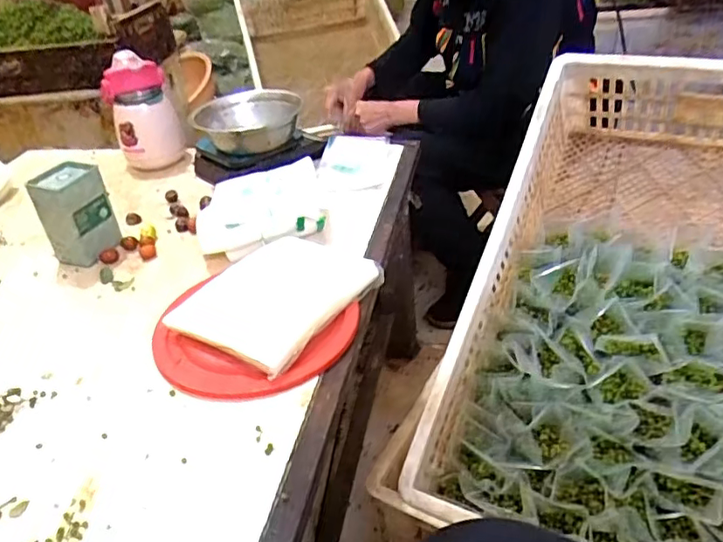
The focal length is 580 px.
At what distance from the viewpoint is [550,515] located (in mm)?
651

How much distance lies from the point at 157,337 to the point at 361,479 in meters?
0.54

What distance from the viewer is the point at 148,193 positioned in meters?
1.00

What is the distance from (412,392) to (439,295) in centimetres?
28.4

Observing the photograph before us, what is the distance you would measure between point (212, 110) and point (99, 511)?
0.74 metres

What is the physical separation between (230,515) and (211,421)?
10.6 cm

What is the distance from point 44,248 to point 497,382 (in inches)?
27.03

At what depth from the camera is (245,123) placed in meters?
1.07

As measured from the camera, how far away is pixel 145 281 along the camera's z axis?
2.540 feet

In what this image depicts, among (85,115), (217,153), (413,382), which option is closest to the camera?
(217,153)

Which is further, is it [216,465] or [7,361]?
[7,361]

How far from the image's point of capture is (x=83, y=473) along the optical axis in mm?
518

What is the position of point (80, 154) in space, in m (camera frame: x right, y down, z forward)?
(-0.597, -0.248, 1.230)

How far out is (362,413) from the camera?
112.8cm

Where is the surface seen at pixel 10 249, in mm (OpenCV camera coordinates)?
(-546, -33, 899)

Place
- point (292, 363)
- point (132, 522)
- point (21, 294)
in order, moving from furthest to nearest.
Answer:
point (21, 294) > point (292, 363) > point (132, 522)

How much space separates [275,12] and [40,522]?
2093 millimetres

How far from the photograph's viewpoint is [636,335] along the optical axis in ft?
2.15

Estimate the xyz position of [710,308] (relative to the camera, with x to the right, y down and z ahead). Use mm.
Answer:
(415, 44, 688)

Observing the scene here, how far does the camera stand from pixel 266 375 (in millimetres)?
585

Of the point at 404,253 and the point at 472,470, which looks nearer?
the point at 472,470

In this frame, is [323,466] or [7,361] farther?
[323,466]

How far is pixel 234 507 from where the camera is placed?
1.548 feet
